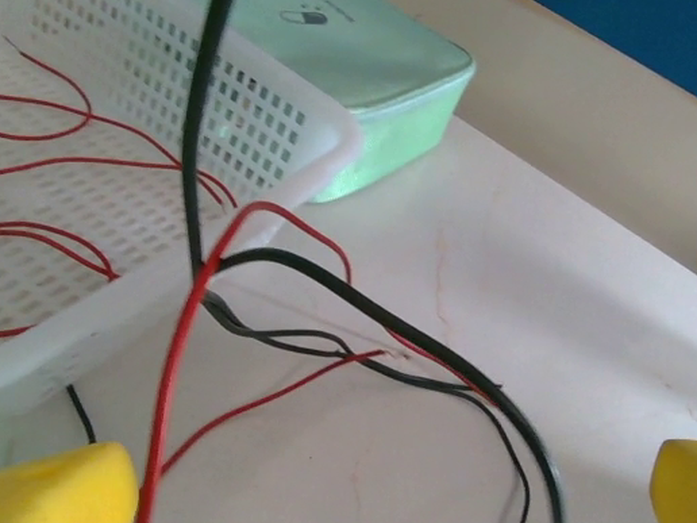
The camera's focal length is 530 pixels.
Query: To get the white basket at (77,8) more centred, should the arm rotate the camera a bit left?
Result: yes
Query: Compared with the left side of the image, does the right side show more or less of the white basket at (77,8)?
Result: less
